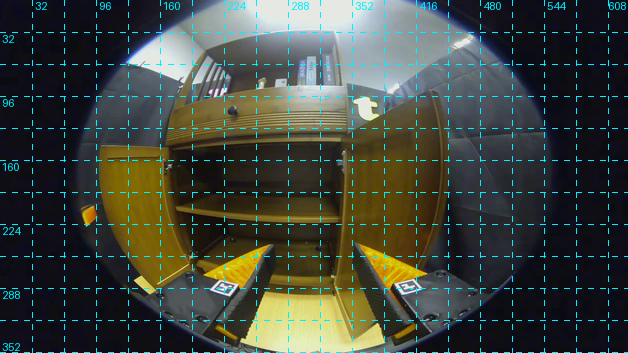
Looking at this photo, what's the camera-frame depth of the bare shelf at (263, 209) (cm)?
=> About 46.4 cm
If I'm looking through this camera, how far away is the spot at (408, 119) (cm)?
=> About 12.1 cm
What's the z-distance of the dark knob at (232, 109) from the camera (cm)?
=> About 33.7 cm
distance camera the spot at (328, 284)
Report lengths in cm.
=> About 45.4 cm
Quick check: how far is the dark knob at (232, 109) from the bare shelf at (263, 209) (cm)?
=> About 33.7 cm
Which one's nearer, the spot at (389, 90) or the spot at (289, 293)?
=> The spot at (289, 293)
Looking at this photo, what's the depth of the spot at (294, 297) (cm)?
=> About 46.9 cm
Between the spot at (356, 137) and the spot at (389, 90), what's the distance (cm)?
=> About 139.8 cm
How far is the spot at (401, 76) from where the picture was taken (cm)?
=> About 111.3 cm
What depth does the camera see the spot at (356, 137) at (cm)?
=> About 27.9 cm
